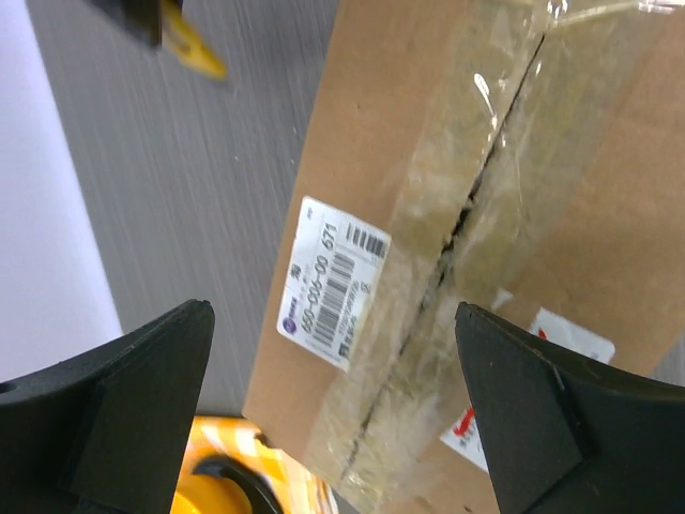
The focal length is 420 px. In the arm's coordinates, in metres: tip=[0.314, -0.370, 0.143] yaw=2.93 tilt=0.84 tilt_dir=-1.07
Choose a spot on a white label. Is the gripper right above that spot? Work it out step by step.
White label: pixel (338, 254)
Going straight down, the gripper lands at: (383, 284)
Gap right in the picture ~ -0.022 m
Gap up in the picture ~ 0.010 m
Picture right, in the arm's axes = (cos(yaw), sin(yaw)) = (cos(2.93), sin(2.93)) = (-0.978, 0.210)
Picture up, in the arm's axes = (-sin(yaw), cos(yaw)) = (-0.210, -0.978)
Move = gap right * picture right + gap up * picture up = -0.022 * (-0.978, 0.210) + 0.010 * (-0.210, -0.978) = (0.019, -0.014) m
Goal = tip + move = (0.314, -0.370) + (0.019, -0.014) = (0.333, -0.384) m
Length of the move = sqrt(0.019**2 + (-0.014)**2) = 0.024 m
Lined up (within 0.02 m)? 0.024 >= 0.02, so no
